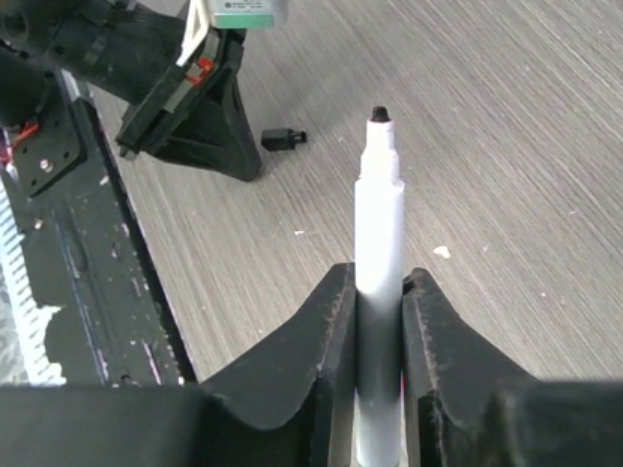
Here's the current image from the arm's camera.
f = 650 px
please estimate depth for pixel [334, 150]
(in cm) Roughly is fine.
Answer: 46 cm
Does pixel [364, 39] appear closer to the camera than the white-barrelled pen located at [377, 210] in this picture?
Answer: no
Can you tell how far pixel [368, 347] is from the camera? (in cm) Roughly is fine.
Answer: 13 cm
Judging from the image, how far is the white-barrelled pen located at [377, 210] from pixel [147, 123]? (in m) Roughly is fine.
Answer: 0.31 m
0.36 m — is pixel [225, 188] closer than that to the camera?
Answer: no
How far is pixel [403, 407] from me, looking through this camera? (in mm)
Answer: 131 mm
